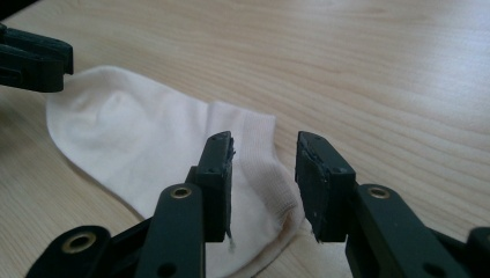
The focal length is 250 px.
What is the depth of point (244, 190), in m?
0.14
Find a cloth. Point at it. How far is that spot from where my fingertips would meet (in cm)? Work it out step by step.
Where the fingertips would meet: at (264, 153), depth ≈ 11.2 cm
Cloth: at (132, 129), depth ≈ 18.5 cm
Ahead = object depth − fingertip depth = 18.5 − 11.2 = 7.3 cm
Right of the fingertips ≈ -9.2 cm
Down from the fingertips ≈ -1.4 cm
Distance = √(ahead² + right² + down²) = √(7.3² + (-9.2)² + (-1.4)²) = 11.8 cm
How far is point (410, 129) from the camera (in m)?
0.15
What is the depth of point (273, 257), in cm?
12.4
